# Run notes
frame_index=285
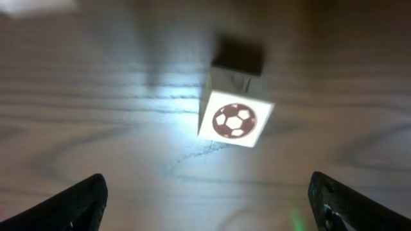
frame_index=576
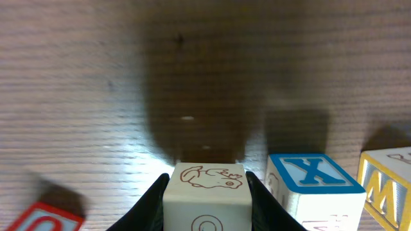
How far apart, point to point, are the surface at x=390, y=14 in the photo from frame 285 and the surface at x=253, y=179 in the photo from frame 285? Roughly 13.1 centimeters.
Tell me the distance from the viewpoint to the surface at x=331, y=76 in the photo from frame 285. Around 11.7 centimeters.
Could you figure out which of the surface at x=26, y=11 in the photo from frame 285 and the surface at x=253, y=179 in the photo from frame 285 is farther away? The more distant is the surface at x=253, y=179 in the photo from frame 285.
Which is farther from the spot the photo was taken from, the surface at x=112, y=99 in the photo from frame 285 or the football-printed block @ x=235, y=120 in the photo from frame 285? The surface at x=112, y=99 in the photo from frame 285 is further away.
